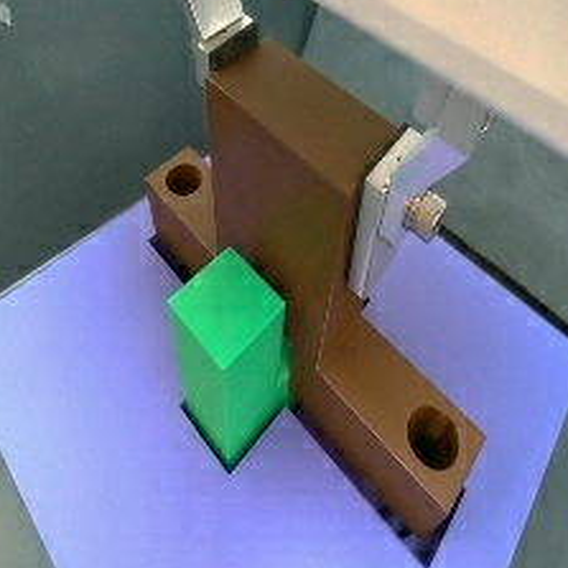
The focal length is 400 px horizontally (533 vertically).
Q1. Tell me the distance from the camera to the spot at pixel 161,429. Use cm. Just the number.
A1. 16.9

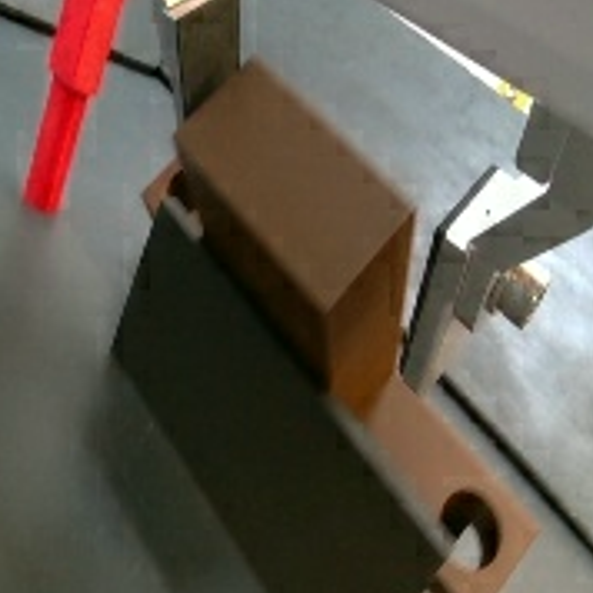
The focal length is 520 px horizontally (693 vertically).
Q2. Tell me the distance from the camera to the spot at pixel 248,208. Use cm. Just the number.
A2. 13.2

